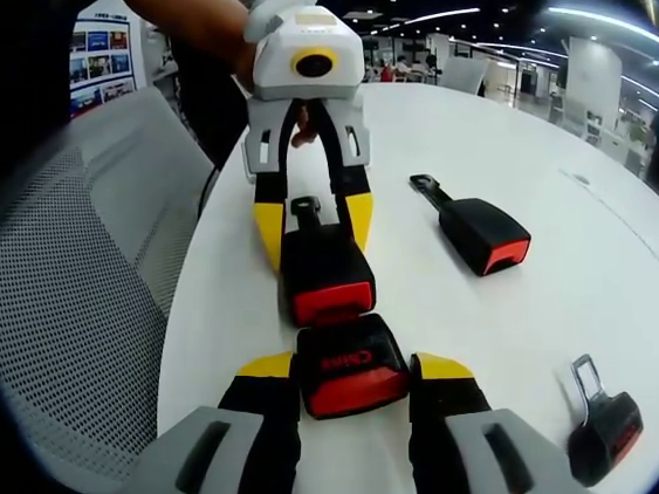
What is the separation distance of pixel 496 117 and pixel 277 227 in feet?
2.774

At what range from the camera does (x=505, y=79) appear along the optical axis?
3.769 m

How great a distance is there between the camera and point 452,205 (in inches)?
7.58

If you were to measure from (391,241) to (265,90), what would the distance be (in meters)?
0.155

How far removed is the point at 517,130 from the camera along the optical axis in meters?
0.502

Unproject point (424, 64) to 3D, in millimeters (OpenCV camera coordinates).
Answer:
(2307, -4632, 4685)

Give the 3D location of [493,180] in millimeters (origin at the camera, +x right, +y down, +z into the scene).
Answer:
(218, -90, 271)

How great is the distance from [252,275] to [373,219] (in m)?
0.120

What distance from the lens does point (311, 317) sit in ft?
0.442

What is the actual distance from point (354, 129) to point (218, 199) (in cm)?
21.1

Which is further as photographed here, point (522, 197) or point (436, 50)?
point (436, 50)

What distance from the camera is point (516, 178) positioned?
0.274 metres

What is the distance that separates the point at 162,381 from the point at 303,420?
10.4cm

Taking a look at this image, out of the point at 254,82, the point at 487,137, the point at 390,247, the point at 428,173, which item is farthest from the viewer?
the point at 487,137

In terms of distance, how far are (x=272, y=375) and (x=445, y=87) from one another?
191.5 cm

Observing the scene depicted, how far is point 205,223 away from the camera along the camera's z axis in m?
0.265

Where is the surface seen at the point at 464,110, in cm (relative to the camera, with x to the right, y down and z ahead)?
(44.4, -46.3, 65.2)

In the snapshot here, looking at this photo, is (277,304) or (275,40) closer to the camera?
(275,40)

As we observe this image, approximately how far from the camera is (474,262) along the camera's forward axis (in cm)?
15.9

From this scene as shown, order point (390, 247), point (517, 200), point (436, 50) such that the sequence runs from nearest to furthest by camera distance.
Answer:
point (390, 247) → point (517, 200) → point (436, 50)

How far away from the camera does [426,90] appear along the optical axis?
107.5 cm

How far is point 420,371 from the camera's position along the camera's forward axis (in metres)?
0.089

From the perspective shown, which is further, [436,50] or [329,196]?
[436,50]
